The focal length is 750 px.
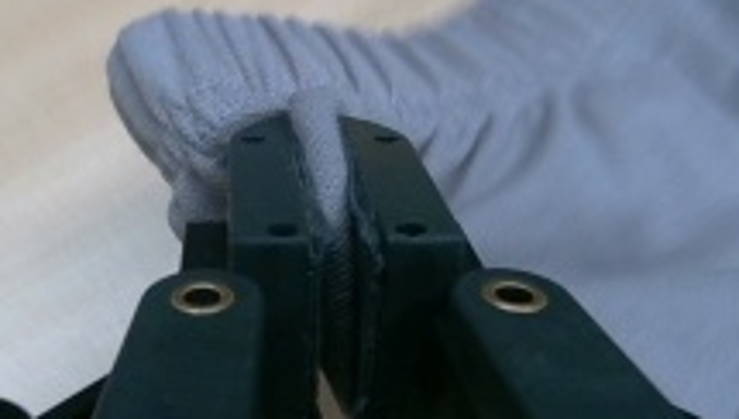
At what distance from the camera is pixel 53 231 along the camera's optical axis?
186mm

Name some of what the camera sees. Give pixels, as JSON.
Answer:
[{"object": "ribbed waistband", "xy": [256, 77]}]

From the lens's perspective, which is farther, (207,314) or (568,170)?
(568,170)

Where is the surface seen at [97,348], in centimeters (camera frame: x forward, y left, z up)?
(17.1, 6.5, -3.3)

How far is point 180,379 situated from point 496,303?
0.110 ft

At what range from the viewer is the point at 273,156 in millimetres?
101

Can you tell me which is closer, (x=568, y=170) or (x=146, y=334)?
(x=146, y=334)

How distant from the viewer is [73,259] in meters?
0.182

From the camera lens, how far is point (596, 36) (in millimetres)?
246

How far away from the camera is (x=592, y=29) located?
0.247 meters

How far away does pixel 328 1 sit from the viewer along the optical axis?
0.812ft

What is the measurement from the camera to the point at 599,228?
206mm

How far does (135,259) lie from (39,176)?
3.8cm

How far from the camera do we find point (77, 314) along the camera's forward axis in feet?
0.571

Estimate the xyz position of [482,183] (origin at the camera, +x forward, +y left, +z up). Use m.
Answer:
(0.206, -0.029, 0.007)

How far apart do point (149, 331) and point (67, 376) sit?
0.110 meters

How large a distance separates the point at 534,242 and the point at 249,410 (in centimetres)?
15.0

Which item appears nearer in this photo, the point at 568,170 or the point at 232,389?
the point at 232,389
